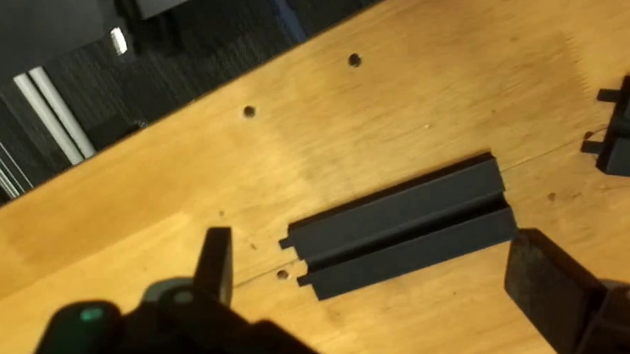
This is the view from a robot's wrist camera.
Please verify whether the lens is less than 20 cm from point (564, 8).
nope
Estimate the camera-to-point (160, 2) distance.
approx. 42.5 cm
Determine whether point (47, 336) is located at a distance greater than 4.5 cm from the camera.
yep
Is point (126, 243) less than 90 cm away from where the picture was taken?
yep
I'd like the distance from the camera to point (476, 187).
approx. 37.4 cm
